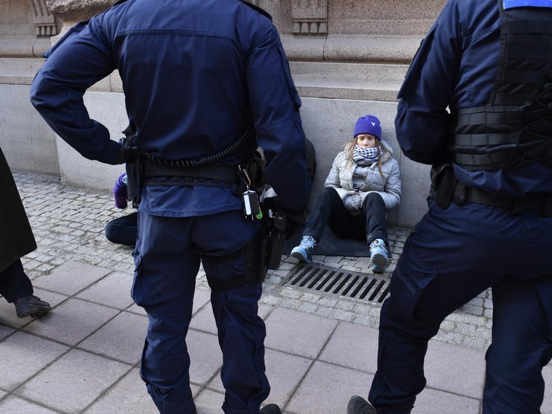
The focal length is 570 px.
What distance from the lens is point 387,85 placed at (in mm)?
4897

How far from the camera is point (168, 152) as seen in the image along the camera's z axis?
2.11 meters

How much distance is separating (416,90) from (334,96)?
10.3ft

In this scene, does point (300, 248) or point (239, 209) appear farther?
point (300, 248)

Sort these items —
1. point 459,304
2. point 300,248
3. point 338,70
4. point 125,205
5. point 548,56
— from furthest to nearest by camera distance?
1. point 338,70
2. point 300,248
3. point 125,205
4. point 459,304
5. point 548,56

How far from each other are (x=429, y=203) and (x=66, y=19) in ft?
16.4

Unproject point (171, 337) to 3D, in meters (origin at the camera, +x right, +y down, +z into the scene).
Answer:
(-0.41, 0.51, 2.25)

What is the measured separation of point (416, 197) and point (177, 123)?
323 cm

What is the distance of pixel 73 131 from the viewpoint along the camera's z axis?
7.18ft

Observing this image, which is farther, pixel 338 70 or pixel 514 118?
pixel 338 70

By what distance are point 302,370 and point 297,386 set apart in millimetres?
143

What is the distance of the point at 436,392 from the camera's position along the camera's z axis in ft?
9.14

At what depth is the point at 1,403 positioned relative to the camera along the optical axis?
276 centimetres

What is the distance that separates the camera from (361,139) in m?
4.62

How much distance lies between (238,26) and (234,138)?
41cm

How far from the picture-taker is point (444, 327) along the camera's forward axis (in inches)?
133

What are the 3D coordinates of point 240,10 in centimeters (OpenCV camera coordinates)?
(-13, -70, 200)

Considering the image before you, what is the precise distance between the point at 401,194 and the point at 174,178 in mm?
3057

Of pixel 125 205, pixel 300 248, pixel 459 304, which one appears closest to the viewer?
pixel 459 304

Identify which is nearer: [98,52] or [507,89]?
[507,89]

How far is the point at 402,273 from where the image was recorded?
2.10 metres

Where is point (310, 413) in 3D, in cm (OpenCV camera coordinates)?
(16, 97, 267)

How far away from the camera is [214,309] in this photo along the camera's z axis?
7.65 ft
